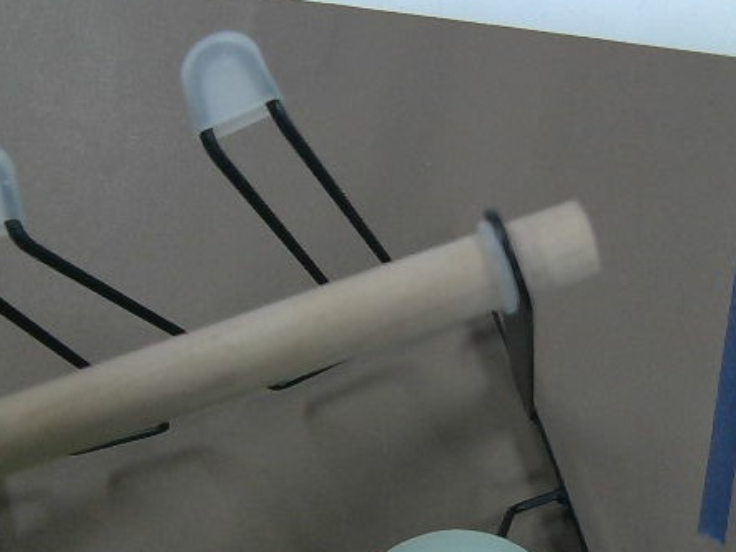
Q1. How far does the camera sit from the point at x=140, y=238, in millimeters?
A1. Approx. 351 millimeters.

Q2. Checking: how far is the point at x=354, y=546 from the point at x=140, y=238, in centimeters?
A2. Approx. 16.4 centimeters.

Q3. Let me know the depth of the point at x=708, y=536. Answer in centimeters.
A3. Approx. 27.4 centimeters.

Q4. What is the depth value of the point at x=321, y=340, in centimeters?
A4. Approx. 14.4 centimeters.

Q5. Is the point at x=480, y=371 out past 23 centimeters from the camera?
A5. Yes.

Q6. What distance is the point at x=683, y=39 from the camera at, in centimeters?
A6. Approx. 38.4 centimeters.

